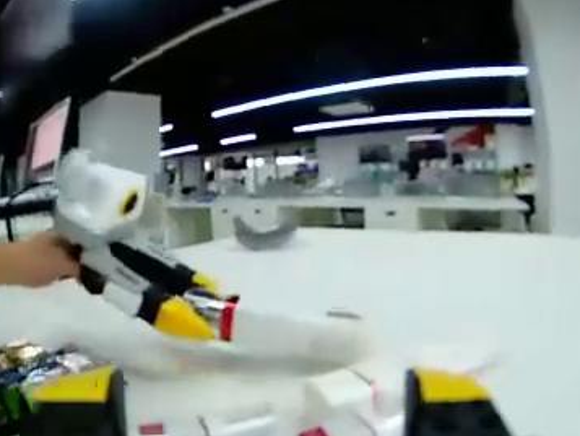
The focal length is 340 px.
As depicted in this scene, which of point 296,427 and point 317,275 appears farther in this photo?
point 317,275

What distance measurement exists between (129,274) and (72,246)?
0.231ft

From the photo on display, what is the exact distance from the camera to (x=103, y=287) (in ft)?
0.803

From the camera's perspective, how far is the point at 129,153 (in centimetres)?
469.4

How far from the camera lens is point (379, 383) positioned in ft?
0.688

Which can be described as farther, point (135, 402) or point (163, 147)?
point (163, 147)

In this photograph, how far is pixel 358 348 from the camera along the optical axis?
0.930ft

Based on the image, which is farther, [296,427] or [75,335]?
[75,335]

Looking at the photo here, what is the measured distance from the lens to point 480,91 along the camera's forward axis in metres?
4.350

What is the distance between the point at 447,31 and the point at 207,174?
4.017 m

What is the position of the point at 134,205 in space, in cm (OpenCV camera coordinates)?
(-13.9, -1.2, 28.2)

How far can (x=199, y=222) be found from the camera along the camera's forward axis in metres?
3.411

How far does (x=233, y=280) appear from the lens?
0.586 m

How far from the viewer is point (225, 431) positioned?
15.2cm

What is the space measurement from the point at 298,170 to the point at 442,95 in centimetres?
257.2

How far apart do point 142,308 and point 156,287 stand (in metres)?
0.022

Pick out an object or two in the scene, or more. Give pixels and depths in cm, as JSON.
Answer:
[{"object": "green packet", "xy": [7, 386], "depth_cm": 18.6}]

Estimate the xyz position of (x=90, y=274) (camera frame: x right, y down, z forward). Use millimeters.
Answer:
(-166, 46, 248)
